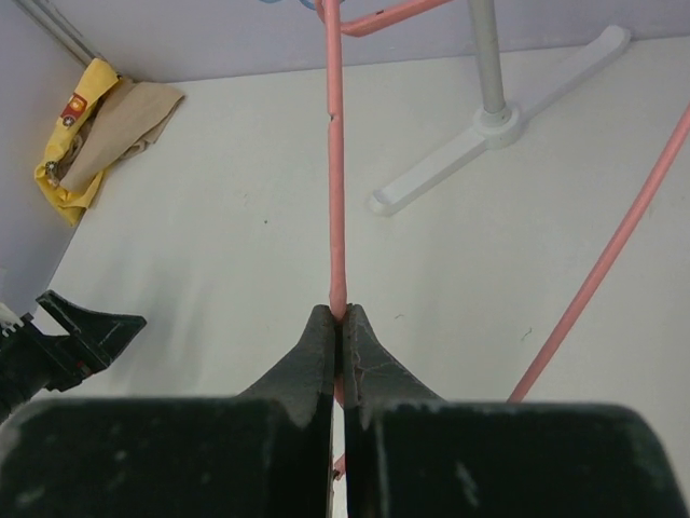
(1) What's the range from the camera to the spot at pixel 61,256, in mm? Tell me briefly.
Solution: The depth of the spot at pixel 61,256 is 863 millimeters.
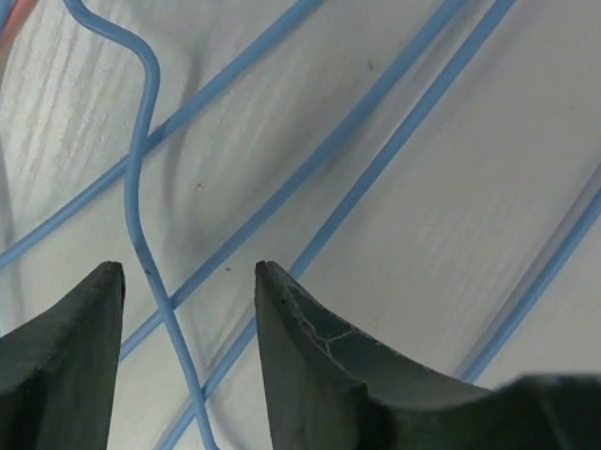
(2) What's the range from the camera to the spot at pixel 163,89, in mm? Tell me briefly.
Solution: The depth of the spot at pixel 163,89 is 157 millimeters.
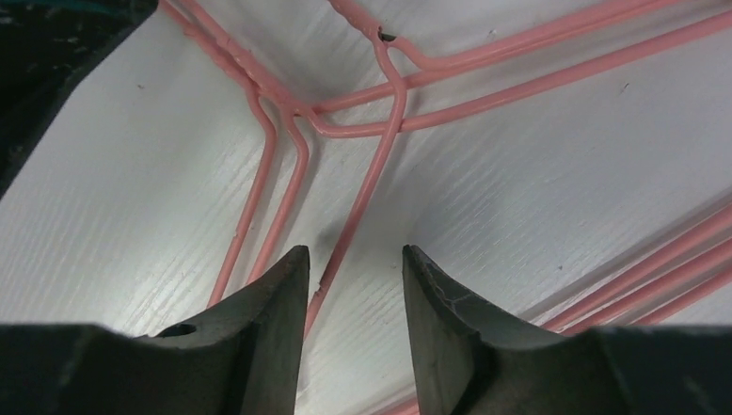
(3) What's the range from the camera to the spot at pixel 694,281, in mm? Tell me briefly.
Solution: The depth of the spot at pixel 694,281 is 139 millimeters.
